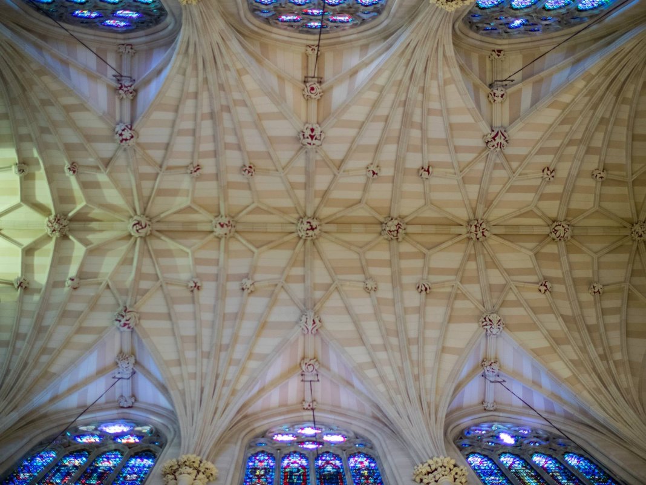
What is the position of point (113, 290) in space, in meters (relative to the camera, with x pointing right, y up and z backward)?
(-6.67, -1.54, -22.05)

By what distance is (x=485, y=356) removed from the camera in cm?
2208

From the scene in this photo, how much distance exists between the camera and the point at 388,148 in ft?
72.3

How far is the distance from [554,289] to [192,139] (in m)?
12.8

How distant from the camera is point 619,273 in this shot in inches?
906

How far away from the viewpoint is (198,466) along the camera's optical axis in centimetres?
1716

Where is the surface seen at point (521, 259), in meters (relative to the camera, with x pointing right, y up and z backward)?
(6.63, -0.57, -23.20)

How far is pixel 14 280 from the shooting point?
21.9m

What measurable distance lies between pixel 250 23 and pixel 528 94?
860cm

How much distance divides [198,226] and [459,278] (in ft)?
28.7

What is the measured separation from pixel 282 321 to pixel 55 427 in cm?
733

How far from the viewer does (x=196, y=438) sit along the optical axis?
18.5 m

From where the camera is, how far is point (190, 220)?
2280 cm

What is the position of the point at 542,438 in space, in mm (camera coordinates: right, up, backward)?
(6427, -5711, -20266)

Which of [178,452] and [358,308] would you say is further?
[358,308]

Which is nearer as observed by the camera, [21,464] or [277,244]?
[21,464]

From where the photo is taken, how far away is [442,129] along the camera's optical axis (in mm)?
21594

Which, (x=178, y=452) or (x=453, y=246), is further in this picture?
(x=453, y=246)

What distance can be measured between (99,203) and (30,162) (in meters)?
2.37

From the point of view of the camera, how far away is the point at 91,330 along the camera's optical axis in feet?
70.6

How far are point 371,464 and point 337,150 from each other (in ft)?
31.2
